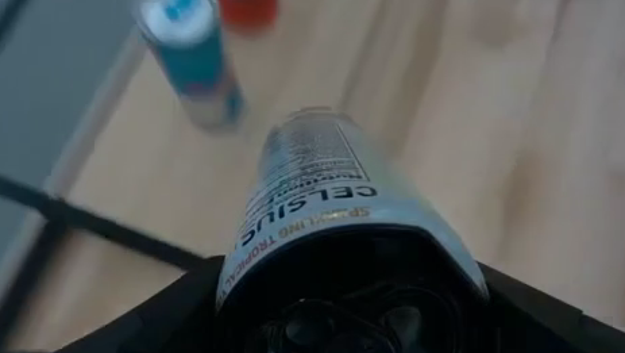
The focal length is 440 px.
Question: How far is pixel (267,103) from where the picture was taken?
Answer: ~40 cm

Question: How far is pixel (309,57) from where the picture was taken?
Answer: ~42 cm

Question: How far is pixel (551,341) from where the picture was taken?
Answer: ~7 cm

